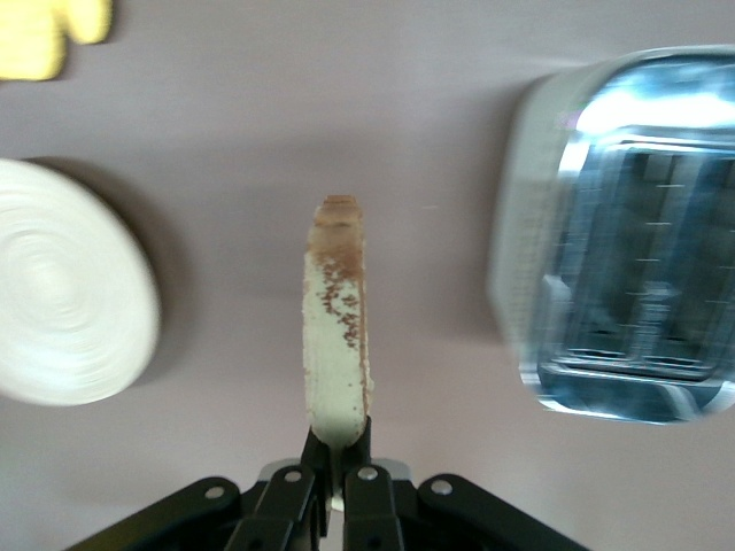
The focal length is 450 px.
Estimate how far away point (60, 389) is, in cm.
56.8
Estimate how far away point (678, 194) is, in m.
0.275
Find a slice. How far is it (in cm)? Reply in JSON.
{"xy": [335, 332], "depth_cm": 12.4}
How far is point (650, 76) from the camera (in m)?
0.248
